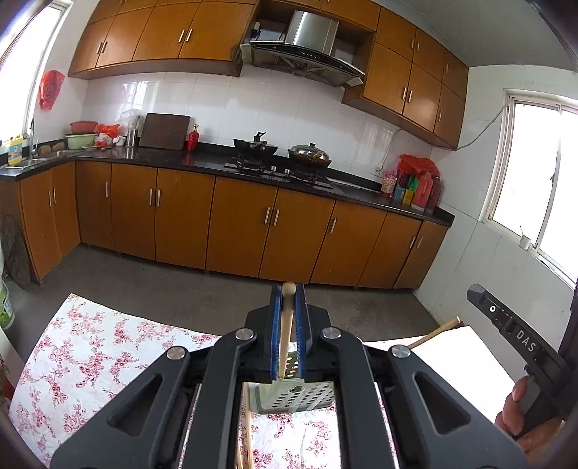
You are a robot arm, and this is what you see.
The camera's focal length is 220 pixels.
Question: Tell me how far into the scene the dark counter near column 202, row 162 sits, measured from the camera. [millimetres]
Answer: 1275 mm.

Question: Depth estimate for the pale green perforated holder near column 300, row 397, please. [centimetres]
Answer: 24.4 cm.

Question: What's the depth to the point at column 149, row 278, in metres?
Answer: 1.272 m.

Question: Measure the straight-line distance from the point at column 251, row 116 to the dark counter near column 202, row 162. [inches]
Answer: 24.7 in.

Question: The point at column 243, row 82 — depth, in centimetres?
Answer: 144.5 cm.

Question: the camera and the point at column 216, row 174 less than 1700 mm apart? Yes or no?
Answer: Yes.

